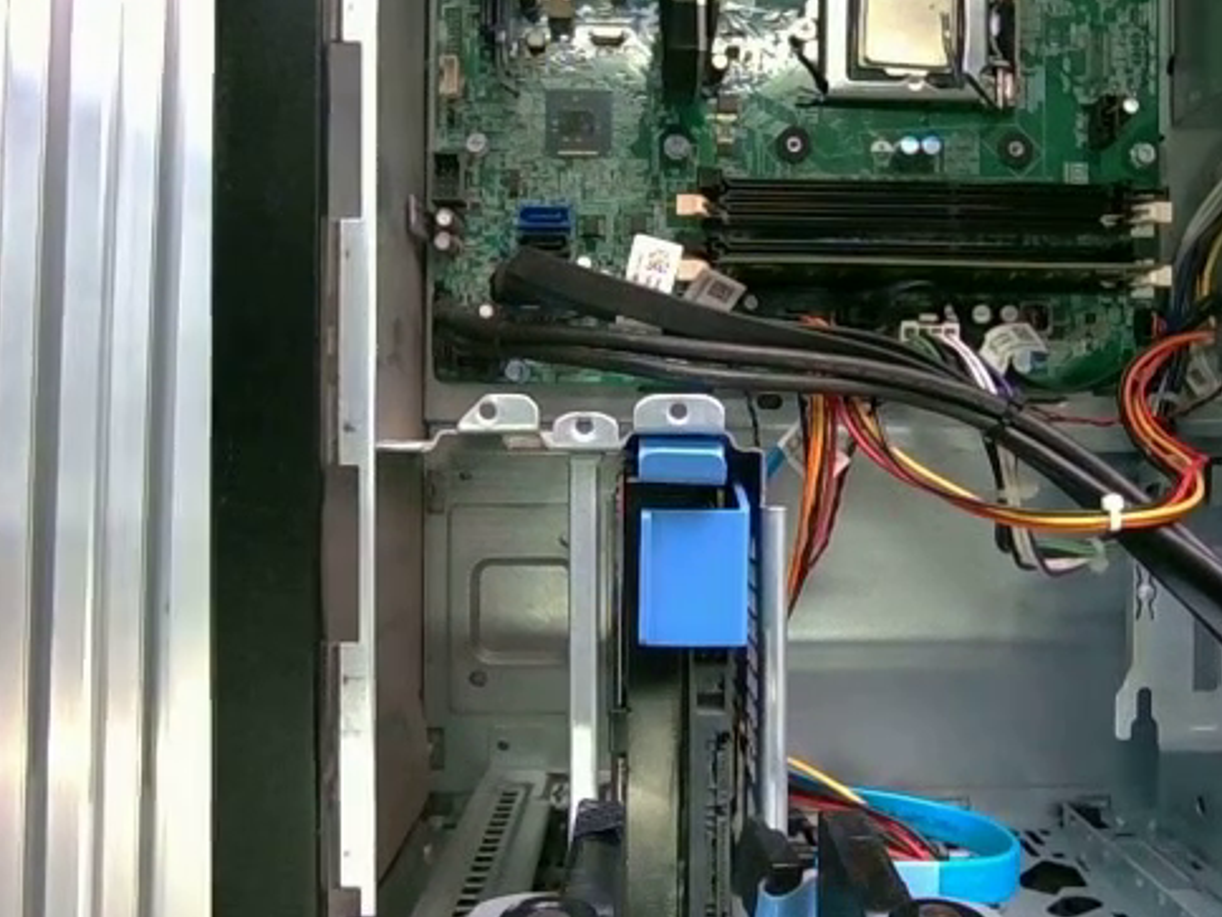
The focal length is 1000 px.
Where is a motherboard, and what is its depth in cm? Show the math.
Position in the image: (771, 71)
Endpoints: (433, 81), (1160, 110)
Size in pixels = sqrt((1160 - 433)**2 + (110 - 81)**2) = 728 px
Actual size ~ 24.8 cm
Distance from the camera = focal length * actual size / size in pixels = 1000 * 24.8 / 728 = 34.1 cm
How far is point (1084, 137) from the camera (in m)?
0.339
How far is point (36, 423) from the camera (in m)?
0.346
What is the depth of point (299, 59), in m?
0.173
